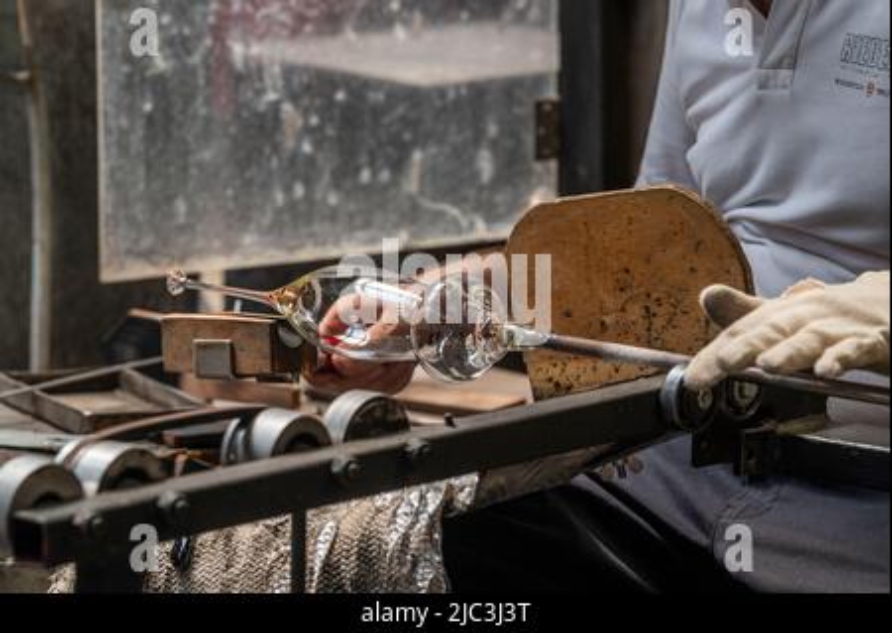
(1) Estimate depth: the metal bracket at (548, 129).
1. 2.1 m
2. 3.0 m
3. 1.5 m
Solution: 1
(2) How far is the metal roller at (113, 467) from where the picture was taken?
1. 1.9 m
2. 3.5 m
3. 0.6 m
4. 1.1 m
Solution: 4
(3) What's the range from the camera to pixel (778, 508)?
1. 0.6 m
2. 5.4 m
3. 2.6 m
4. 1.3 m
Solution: 4
